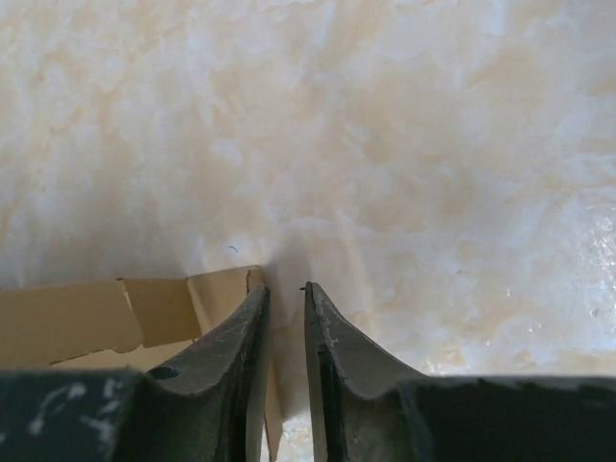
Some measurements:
closer to camera (the surface at (141, 69) vs the surface at (379, 76)) ... The surface at (379, 76)
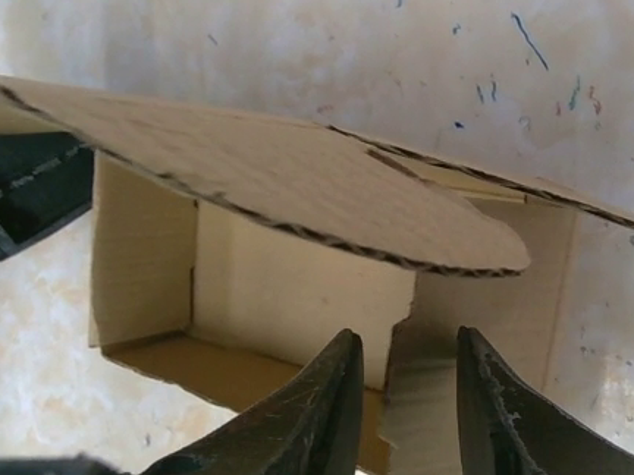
closer to camera (the surface at (59, 437) vs the surface at (448, 343)) ... The surface at (448, 343)
